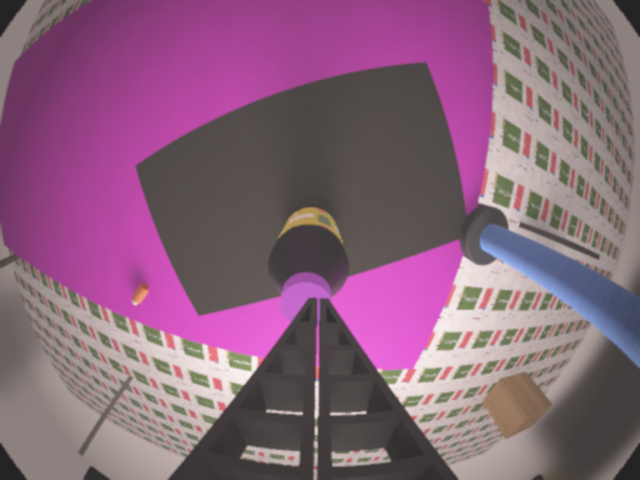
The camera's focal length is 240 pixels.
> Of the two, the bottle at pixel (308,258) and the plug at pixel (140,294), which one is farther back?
plug
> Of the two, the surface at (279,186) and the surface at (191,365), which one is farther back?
surface at (191,365)
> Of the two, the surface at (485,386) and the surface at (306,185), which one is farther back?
surface at (485,386)
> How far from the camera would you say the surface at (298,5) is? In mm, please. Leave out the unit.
203
